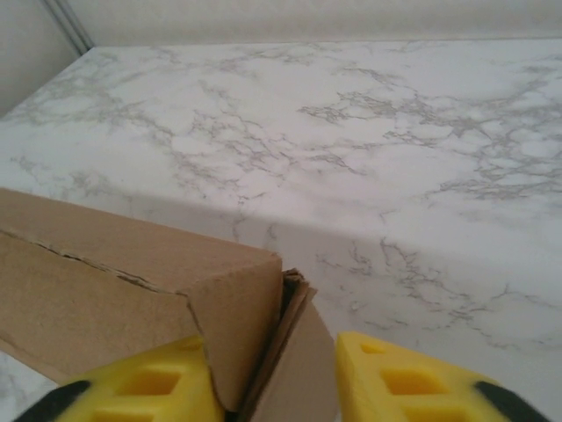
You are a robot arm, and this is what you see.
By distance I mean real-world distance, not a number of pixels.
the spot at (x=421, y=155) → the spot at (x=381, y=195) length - 0.065 m
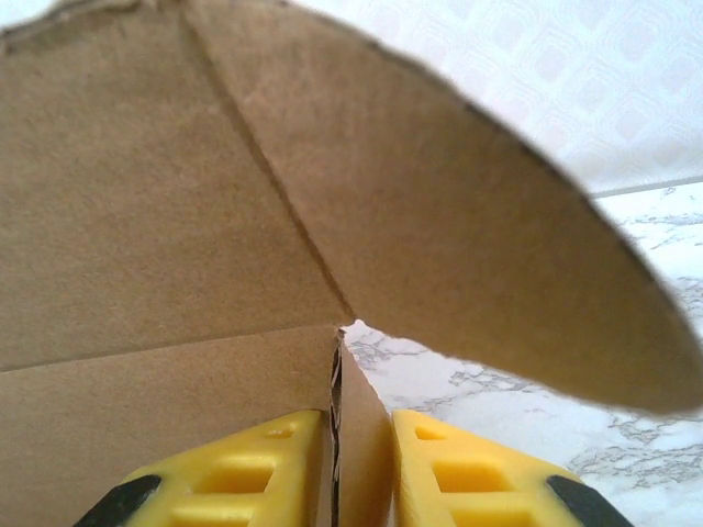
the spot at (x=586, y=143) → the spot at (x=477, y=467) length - 0.421 m
